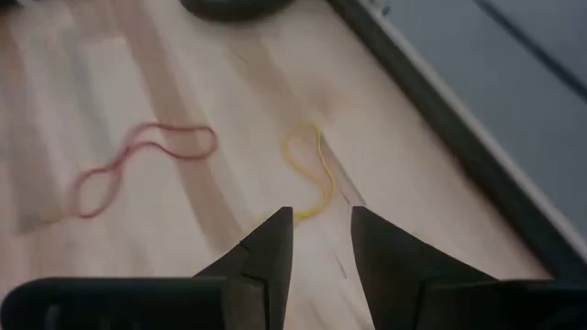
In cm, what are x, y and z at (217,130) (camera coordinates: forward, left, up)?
(27.2, 6.9, 3.2)

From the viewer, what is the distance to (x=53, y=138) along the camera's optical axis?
10.48 inches

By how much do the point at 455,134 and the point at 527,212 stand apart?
81 mm

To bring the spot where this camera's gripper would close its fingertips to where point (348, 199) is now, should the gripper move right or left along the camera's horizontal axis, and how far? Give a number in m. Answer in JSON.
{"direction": "right", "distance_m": 0.035}

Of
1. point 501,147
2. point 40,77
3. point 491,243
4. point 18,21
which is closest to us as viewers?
point 491,243

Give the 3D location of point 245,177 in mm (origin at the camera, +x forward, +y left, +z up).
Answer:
(255, 41, -10)

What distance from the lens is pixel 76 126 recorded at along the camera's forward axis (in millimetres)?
272

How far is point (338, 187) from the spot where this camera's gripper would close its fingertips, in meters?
0.15

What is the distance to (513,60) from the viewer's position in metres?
0.31

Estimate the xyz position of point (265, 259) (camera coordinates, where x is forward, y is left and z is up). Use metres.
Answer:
(0.067, 0.006, -0.021)

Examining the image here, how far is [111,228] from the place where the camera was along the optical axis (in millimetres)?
235

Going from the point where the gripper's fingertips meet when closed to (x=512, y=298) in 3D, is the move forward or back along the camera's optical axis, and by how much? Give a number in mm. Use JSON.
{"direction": "back", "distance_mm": 71}

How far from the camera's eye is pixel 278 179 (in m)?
0.25

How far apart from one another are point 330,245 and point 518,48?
0.981 feet

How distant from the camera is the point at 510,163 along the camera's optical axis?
247mm

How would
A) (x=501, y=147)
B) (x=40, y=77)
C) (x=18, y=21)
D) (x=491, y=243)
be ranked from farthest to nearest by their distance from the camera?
(x=18, y=21) → (x=40, y=77) → (x=501, y=147) → (x=491, y=243)

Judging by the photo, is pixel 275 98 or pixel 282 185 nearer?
pixel 282 185

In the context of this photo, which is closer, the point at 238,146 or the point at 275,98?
the point at 238,146

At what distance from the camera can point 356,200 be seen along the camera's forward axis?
248 millimetres

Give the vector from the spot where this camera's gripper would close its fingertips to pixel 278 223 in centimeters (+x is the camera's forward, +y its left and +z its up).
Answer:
(-1.9, 1.5, 0.1)

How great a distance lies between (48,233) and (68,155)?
0.07 meters

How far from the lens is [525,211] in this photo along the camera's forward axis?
0.757 feet

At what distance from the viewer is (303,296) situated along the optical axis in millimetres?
218

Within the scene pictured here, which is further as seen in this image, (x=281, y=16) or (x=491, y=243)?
(x=281, y=16)

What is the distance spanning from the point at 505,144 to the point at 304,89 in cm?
19.3

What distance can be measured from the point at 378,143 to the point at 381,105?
41mm

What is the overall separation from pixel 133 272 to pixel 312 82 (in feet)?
0.74
